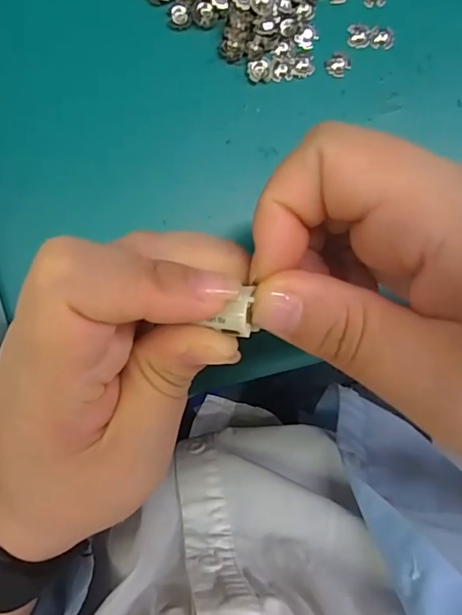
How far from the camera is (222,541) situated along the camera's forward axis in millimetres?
239

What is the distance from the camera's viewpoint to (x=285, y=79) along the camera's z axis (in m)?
0.21

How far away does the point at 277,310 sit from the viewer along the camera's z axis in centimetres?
12.4

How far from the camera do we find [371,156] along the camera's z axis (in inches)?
4.49

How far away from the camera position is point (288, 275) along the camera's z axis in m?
0.12

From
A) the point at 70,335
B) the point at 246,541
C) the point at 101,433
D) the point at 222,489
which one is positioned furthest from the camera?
the point at 222,489

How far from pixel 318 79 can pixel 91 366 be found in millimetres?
164

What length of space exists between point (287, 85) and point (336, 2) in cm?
4.1

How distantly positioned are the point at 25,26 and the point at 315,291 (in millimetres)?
176

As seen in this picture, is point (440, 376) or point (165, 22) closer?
point (440, 376)

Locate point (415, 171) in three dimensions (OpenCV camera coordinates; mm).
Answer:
(41, -30, 111)

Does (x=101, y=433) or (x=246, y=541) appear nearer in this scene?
(x=101, y=433)

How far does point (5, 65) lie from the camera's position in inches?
7.88

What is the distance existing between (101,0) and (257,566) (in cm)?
26.5

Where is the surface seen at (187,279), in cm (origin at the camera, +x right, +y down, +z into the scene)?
(-1.1, -0.6, 11.5)

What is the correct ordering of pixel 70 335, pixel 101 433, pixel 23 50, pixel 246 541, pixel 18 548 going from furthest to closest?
pixel 246 541 → pixel 23 50 → pixel 18 548 → pixel 101 433 → pixel 70 335

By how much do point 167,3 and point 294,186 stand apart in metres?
0.13

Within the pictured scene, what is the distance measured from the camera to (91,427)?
12.7 cm

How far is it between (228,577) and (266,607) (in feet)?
0.10

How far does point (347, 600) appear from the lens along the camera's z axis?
193 mm

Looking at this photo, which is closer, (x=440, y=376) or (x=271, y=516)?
(x=440, y=376)

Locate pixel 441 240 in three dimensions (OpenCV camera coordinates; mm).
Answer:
(46, -14, 107)

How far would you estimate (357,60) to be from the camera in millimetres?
212
